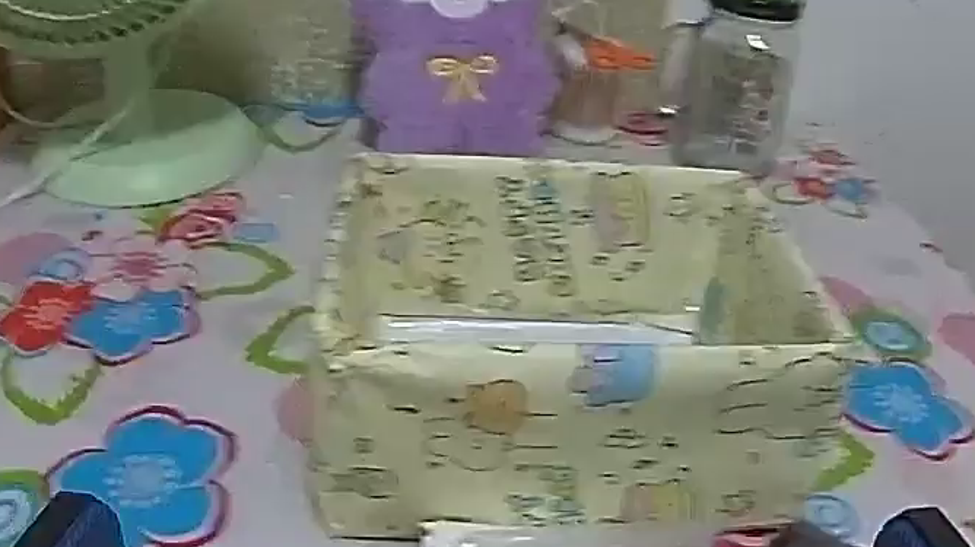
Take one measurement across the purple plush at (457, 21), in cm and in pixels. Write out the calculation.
Actual span ≈ 13.2 cm
Opposite edges: (361, 30), (544, 13)
Span in the image = sqrt((544 - 361)^2 + (30 - 13)^2) = 184 px
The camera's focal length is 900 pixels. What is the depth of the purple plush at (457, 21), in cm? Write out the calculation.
Distance = focal length * actual span / span in the image = 900 * 13.2 / 184 = 64.6 cm
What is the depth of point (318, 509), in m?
0.353
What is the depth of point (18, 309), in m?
0.450
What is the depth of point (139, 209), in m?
0.558
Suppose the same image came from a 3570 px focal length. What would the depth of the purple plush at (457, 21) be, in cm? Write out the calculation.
Distance = focal length * actual span / span in the image = 3570 * 13.2 / 184 = 256.1 cm
